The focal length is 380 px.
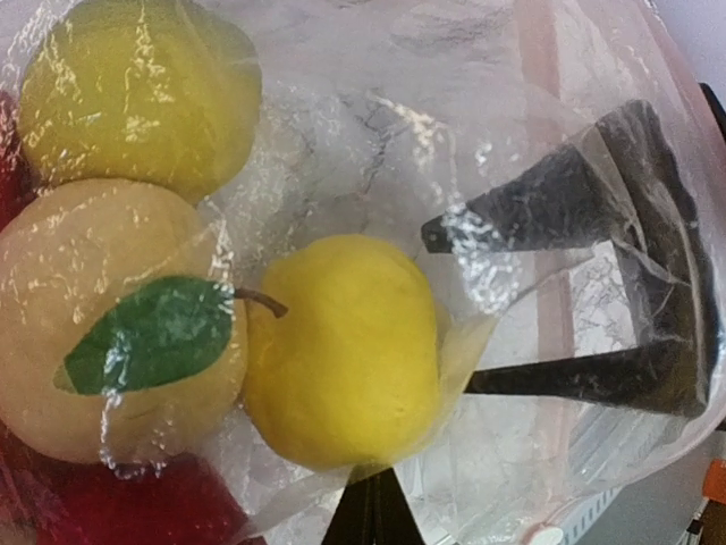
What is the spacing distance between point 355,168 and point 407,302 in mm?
83

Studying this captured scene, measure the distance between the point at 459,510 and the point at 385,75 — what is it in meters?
0.228

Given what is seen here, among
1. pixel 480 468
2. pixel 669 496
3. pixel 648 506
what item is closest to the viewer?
pixel 480 468

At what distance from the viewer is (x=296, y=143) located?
0.486ft

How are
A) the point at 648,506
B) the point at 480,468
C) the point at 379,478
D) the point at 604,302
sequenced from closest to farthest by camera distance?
the point at 379,478 < the point at 480,468 < the point at 604,302 < the point at 648,506

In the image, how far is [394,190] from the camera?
0.546 feet

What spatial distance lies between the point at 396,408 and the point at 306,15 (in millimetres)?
170

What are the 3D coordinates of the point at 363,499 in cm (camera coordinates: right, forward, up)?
(-0.1, 7.3, -4.7)

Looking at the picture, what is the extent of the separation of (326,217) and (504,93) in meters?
0.136

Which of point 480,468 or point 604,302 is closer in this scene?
point 480,468

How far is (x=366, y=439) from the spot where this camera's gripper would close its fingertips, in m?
0.018

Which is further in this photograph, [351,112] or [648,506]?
[648,506]

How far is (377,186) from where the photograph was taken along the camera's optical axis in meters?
0.163

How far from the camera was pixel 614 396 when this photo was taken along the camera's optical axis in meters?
0.077

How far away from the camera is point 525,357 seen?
0.201m

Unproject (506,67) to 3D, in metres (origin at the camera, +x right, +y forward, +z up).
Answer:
(0.084, 0.201, 0.131)

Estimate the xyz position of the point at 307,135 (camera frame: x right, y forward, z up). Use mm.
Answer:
(-26, 150, 60)

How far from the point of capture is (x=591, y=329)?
23.0cm

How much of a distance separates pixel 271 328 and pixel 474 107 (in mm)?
164

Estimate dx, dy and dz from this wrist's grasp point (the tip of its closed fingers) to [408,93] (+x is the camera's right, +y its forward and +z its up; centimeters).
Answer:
(1.8, 7.8, 14.4)

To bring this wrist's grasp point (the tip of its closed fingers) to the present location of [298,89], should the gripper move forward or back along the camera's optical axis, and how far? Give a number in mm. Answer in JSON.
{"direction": "forward", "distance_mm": 55}

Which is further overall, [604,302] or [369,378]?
[604,302]

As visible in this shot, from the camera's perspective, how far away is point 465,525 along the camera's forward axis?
0.178 m

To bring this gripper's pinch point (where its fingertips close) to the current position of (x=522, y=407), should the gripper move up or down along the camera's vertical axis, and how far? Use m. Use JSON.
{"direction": "down", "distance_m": 0.019}

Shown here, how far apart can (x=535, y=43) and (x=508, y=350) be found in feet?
0.678

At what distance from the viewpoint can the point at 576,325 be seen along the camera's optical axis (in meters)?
0.222

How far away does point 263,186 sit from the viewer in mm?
143
